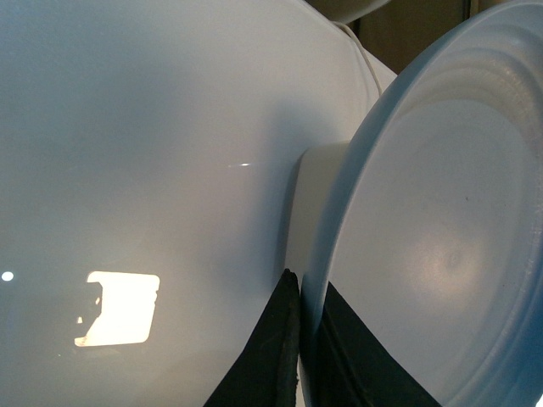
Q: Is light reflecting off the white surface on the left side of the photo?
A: Yes, it is.
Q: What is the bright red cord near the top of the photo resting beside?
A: The cord is white, not red; it is by the edge of the white surface.
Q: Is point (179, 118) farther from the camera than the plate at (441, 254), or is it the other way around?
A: Point (179, 118), it's more distant.
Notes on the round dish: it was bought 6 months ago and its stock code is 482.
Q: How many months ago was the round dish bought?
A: 6 months ago
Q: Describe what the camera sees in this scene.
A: A black gripper reaches up from the bottom edge and meets the rim of a pale, round, plate-like object on the right. Behind it is a smooth white surface with bright reflections toward the lower left. A thin white cord and a brownish area are visible near the top.
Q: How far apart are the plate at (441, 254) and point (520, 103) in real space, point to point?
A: Somewhere around 0.077 m.
